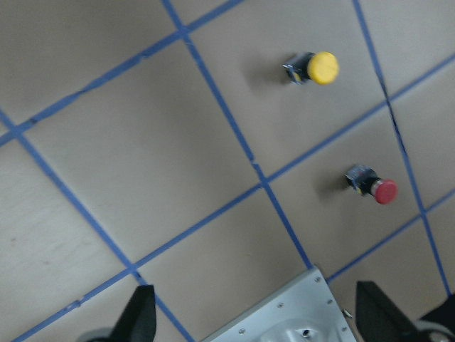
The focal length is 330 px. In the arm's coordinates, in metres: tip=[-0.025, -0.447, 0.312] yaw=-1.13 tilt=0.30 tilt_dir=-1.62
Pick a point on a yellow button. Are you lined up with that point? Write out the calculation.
Yellow button: at (323, 69)
Going straight down, the gripper lands at: (176, 158)
Error right in the image ≈ 0.173 m
Error up in the image ≈ 0.113 m
Image right, in the arm's axes = (cos(yaw), sin(yaw)) = (cos(-1.13), sin(-1.13)) = (0.427, -0.904)
Image up, in the arm's axes = (-sin(yaw), cos(yaw)) = (0.904, 0.427)
Move = error right · image right + error up · image up = 0.173 · (0.427, -0.904) + 0.113 · (0.904, 0.427) = (0.176, -0.108) m
New position = tip + move = (-0.025, -0.447) + (0.176, -0.108) = (0.151, -0.555) m
Distance to move = √(0.176² + (-0.108)²) = 0.206 m
Lined up (within 0.02 m)? 0.206 ≥ 0.02, so no
